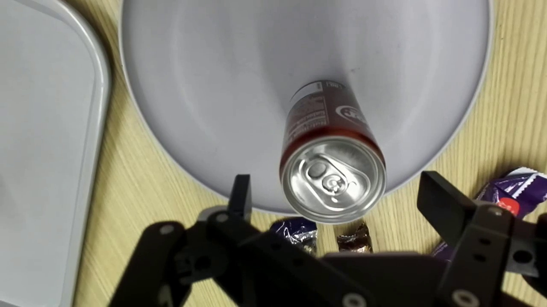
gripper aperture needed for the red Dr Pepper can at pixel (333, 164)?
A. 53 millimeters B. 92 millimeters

A. 53 millimeters

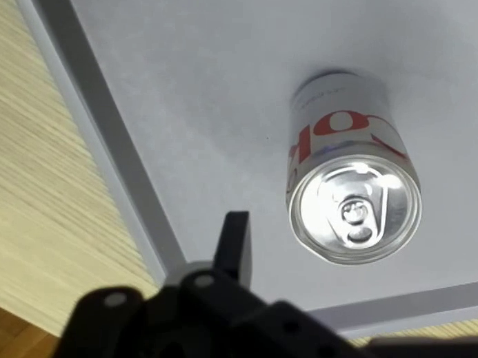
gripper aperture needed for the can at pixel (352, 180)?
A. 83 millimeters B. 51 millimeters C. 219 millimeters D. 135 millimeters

B. 51 millimeters

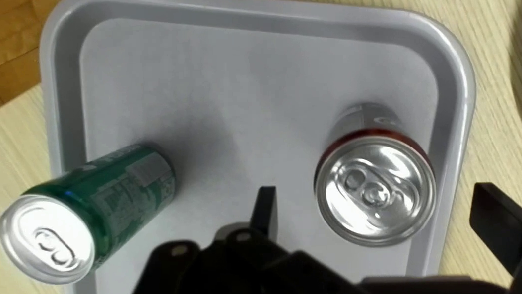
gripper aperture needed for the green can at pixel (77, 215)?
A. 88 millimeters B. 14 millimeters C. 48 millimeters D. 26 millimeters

C. 48 millimeters

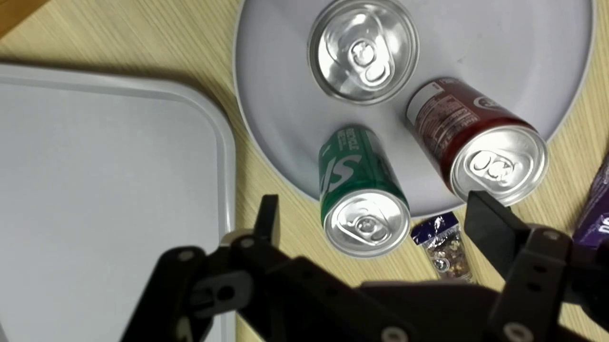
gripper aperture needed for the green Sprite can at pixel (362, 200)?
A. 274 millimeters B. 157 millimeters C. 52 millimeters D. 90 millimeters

C. 52 millimeters

